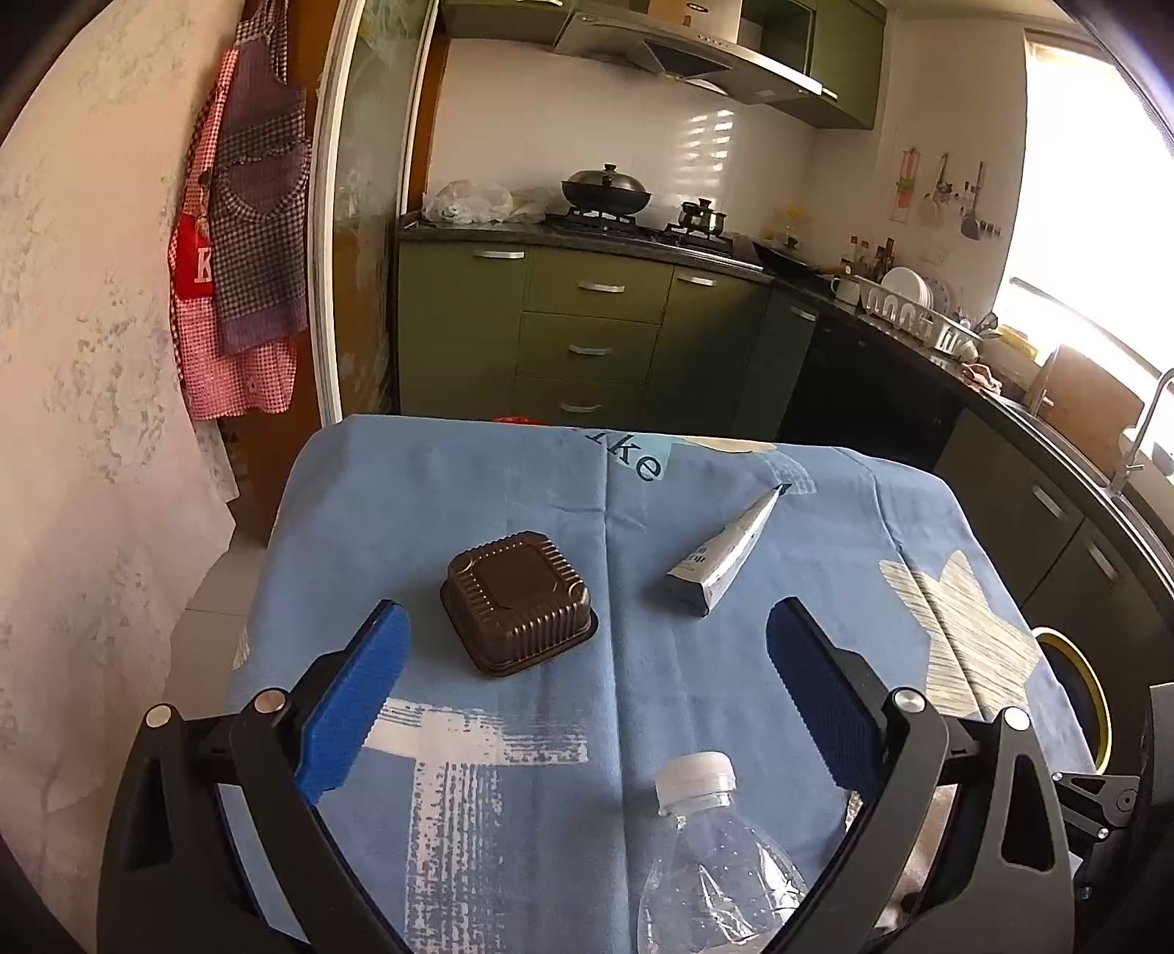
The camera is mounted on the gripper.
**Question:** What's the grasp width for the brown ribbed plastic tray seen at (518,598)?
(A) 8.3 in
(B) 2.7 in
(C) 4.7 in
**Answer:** B

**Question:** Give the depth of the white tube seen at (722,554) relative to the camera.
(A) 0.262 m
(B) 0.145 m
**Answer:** A

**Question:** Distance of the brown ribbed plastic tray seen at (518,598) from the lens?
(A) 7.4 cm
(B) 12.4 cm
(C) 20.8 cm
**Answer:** C

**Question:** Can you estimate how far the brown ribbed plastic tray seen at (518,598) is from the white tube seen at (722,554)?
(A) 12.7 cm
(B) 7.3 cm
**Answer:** A

